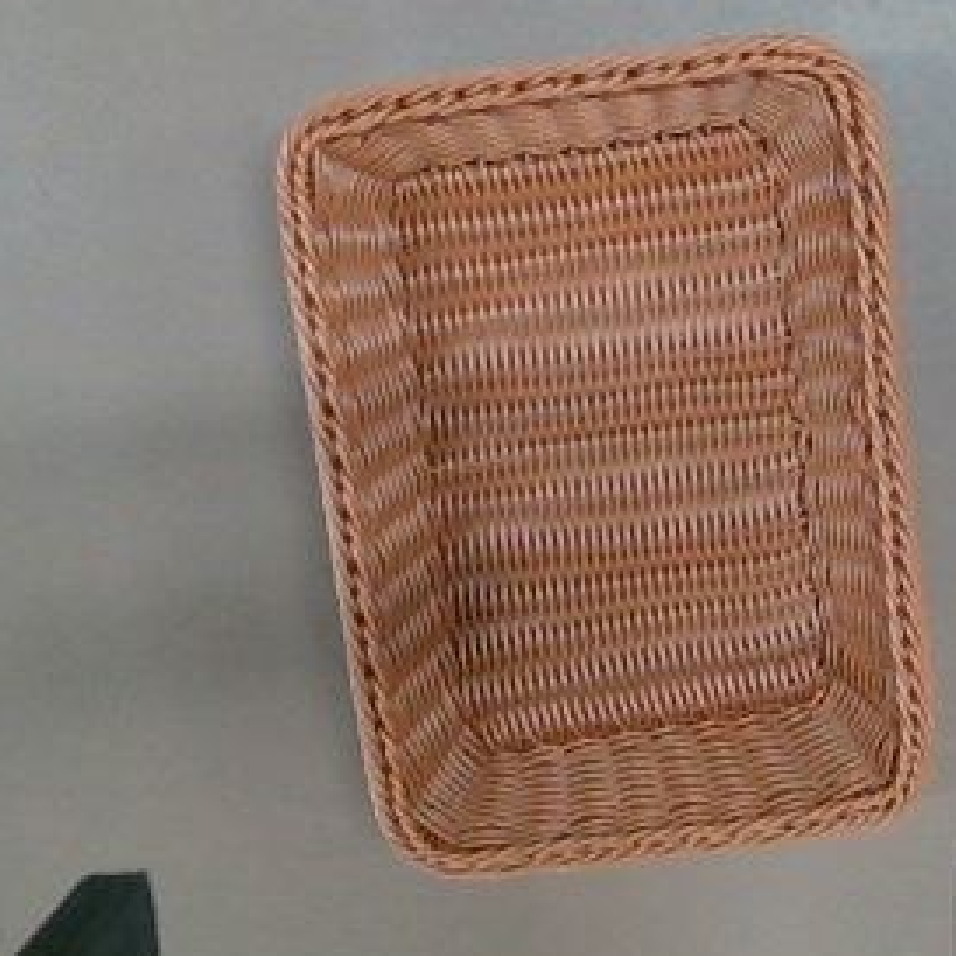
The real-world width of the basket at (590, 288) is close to 238 mm.
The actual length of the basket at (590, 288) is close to 335 mm.
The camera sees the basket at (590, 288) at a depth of 604 mm.
